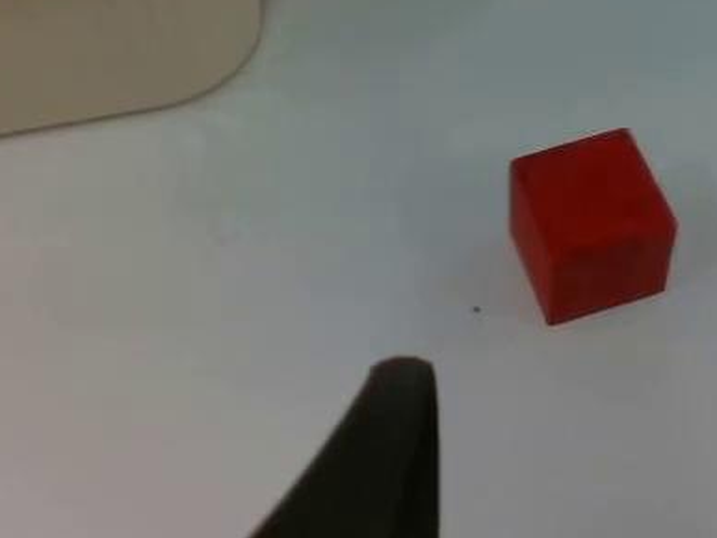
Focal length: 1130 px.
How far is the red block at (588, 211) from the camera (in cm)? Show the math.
True size ≈ 6.4 cm
Endpoints: (568, 145), (617, 305)
Size in the image = sqrt((617 - 568)^2 + (305 - 145)^2) = 167 px
Depth = focal length * true size / size in the image = 1130 * 6.4 / 167 = 43.3 cm
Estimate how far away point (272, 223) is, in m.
0.464
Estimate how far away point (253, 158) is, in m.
0.489
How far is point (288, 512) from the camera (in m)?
0.084
